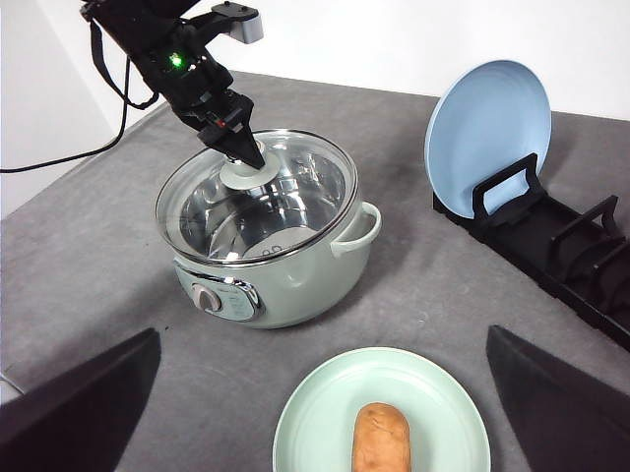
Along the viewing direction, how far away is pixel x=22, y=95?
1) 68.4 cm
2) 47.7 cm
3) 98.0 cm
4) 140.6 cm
4
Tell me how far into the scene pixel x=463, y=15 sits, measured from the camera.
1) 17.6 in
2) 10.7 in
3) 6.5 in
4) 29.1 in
4
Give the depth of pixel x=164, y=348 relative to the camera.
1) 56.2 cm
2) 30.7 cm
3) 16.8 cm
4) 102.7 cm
1
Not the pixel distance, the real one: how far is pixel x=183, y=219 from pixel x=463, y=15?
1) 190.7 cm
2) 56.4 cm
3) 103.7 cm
2
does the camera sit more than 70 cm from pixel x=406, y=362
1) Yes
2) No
2
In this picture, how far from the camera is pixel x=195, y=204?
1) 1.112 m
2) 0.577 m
2
